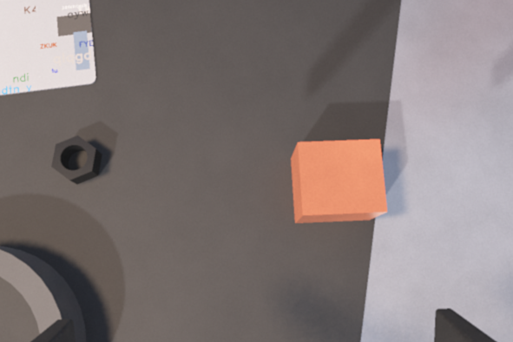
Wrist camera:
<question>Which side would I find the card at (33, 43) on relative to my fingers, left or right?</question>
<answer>Pretty sure it's left.</answer>
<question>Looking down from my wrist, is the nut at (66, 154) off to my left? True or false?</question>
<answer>true</answer>
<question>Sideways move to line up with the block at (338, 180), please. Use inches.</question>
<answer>Something like 1.5 in to the right.</answer>
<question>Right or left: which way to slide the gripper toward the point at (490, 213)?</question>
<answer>Going by the photo, right.</answer>
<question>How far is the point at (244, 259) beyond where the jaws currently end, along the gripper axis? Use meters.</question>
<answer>The point at (244, 259) is 0.105 m ahead.</answer>
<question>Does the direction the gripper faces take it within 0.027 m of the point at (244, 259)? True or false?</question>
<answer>true</answer>
